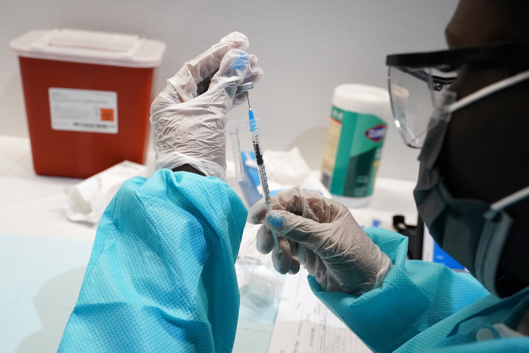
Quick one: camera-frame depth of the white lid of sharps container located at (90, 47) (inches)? 37.8in.
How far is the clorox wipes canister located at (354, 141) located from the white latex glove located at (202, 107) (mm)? 394mm.
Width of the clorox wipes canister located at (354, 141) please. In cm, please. 8.8cm.
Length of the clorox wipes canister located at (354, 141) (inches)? 7.7in.
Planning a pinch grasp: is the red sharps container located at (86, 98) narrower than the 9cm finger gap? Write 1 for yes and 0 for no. 0
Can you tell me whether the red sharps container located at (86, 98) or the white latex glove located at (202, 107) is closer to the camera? The white latex glove.
